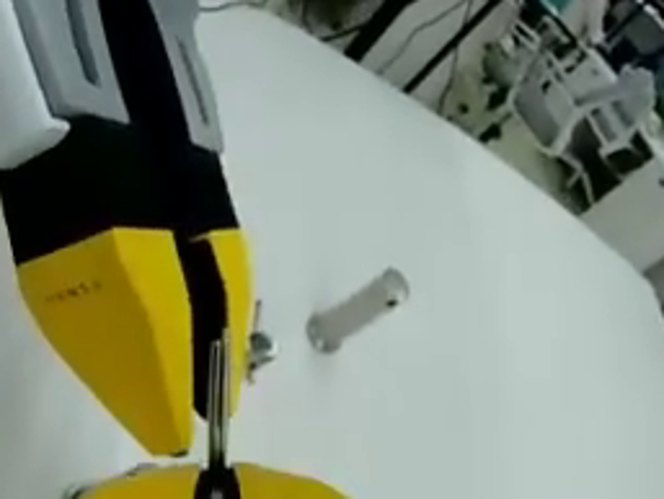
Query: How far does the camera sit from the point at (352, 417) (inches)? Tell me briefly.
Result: The point at (352, 417) sits 12.1 inches from the camera.
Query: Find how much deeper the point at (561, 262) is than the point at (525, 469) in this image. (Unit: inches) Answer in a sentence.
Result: Compared with the point at (525, 469), the point at (561, 262) is farther from the lens by 10.6 inches.
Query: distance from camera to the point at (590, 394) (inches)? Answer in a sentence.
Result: The range from the camera to the point at (590, 394) is 21.2 inches.
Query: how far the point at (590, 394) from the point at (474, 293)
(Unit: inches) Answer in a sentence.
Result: As the crow flies, the point at (590, 394) to the point at (474, 293) is 8.3 inches.
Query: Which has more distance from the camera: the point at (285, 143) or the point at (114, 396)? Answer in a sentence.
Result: Of the point at (114, 396) and the point at (285, 143), the camera is farther from the point at (285, 143).
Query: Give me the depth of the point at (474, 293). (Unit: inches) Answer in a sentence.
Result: In camera coordinates, the point at (474, 293) has a depth of 18.5 inches.
